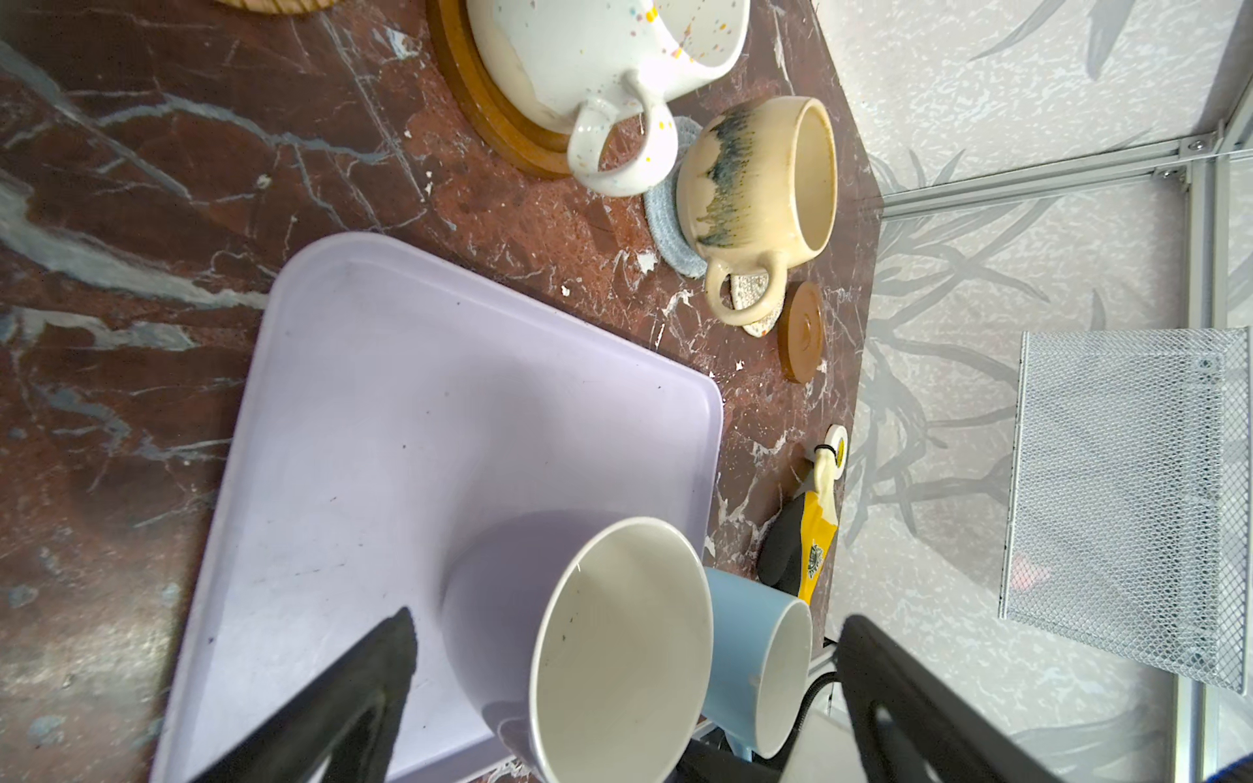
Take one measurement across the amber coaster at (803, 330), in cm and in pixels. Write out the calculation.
Real size ~ 10.7 cm
Opposite edges: (799, 283), (803, 383)
Size in pixels = sqrt((803 - 799)**2 + (383 - 283)**2) = 100 px
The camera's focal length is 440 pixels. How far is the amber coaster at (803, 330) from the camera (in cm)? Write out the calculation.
Distance from the camera = focal length * real size / size in pixels = 440 * 10.7 / 100 = 47.1 cm
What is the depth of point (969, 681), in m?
0.616
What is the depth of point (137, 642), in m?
0.137
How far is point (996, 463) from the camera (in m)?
0.652
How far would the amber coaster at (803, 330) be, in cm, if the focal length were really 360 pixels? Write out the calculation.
Distance from the camera = focal length * real size / size in pixels = 360 * 10.7 / 100 = 38.5 cm
